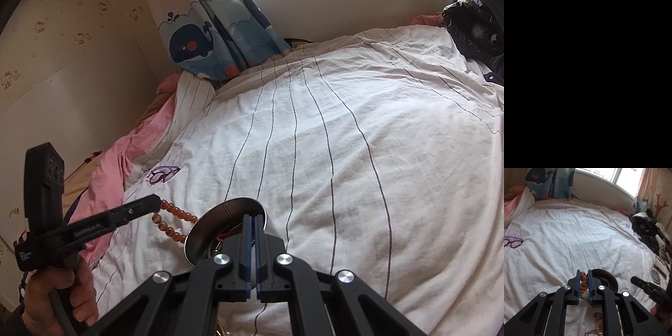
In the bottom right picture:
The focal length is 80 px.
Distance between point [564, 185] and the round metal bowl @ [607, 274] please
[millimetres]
870 millimetres

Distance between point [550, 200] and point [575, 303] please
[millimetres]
800 millimetres

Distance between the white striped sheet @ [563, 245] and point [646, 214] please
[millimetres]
1202 millimetres

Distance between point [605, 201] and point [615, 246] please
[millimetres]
861 millimetres

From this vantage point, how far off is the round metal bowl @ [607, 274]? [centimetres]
22.2 centimetres

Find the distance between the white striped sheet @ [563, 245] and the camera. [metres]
0.280 metres

